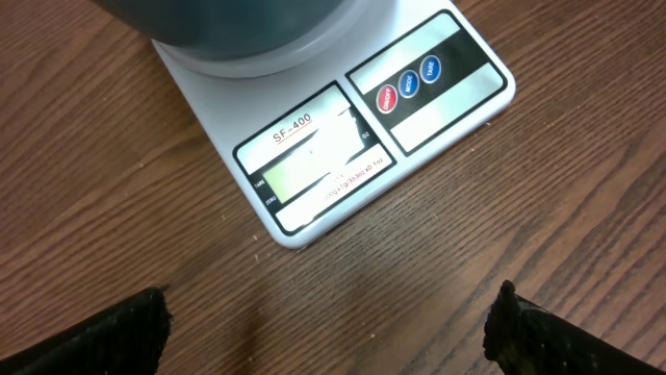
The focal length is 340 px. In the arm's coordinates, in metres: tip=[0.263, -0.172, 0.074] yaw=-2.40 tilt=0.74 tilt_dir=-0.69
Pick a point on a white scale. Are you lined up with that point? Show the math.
White scale: at (387, 83)
Where the gripper would land, going straight down: (352, 298)
Gap right in the image ~ 0.021 m
Gap up in the image ~ 0.109 m
Image right, in the arm's axes = (cos(yaw), sin(yaw)) = (cos(-2.40), sin(-2.40)) = (-0.737, -0.675)
Image up, in the arm's axes = (-sin(yaw), cos(yaw)) = (0.675, -0.737)
Move = gap right * image right + gap up * image up = 0.021 * (-0.737, -0.675) + 0.109 * (0.675, -0.737) = (0.058, -0.095) m
New position = tip + move = (0.263, -0.172) + (0.058, -0.095) = (0.321, -0.267) m
Length of the move = sqrt(0.058**2 + (-0.095)**2) = 0.111 m
Lined up (within 0.02 m)? 0.111 >= 0.02, so no
